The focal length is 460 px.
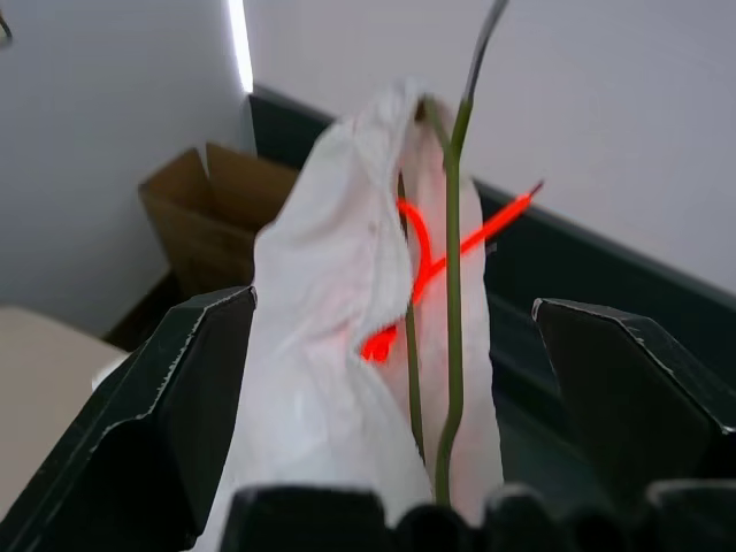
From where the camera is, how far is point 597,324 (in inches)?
3.21

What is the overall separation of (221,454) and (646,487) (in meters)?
0.067

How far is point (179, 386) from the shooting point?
63 millimetres

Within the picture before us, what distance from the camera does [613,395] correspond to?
0.075 meters

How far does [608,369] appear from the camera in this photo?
0.076 meters

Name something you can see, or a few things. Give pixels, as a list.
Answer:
- wire hanger (451, 286)

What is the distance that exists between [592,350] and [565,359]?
11 millimetres

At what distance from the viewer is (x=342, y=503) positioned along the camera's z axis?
0.048m

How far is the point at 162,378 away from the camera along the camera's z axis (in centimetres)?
6.2

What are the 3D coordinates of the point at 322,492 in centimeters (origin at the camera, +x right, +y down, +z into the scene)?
(-0.4, 2.4, 4.9)

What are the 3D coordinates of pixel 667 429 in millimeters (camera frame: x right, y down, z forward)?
(43, 22, 64)

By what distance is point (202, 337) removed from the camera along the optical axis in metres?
0.071

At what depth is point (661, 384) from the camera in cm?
6.5

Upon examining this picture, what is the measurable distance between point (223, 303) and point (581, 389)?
0.223 ft
